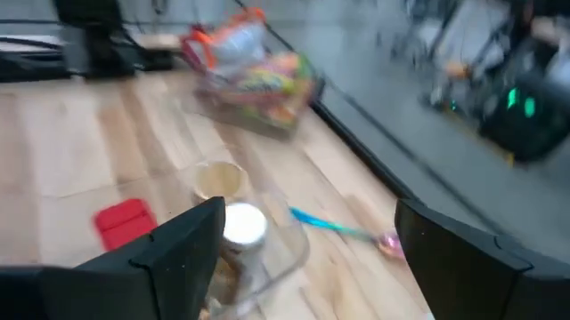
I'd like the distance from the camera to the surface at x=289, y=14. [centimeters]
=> 383 cm
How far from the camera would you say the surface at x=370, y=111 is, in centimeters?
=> 247 cm
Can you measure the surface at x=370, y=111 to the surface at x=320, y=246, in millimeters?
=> 2241 mm
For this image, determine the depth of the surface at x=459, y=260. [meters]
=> 0.07 m
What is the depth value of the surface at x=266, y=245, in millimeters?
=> 386 mm
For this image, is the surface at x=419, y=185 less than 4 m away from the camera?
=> Yep
